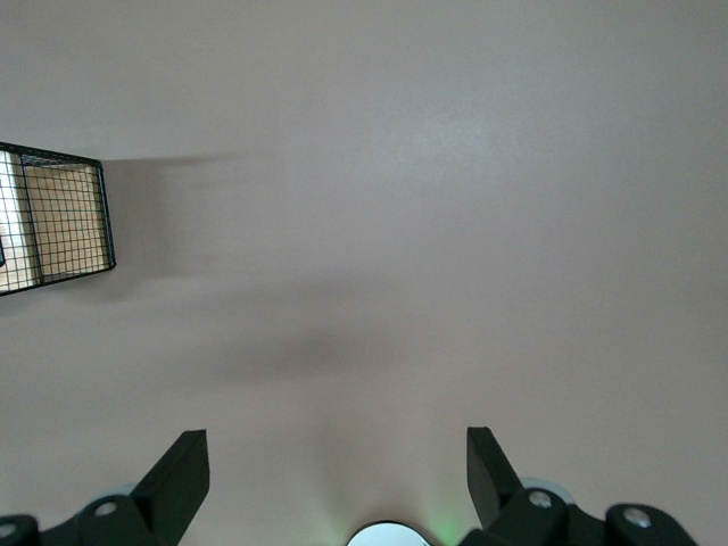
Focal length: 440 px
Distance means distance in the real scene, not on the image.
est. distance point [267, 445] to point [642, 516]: 27 inches.
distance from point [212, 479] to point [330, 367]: 11 inches.
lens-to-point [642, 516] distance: 4 inches.
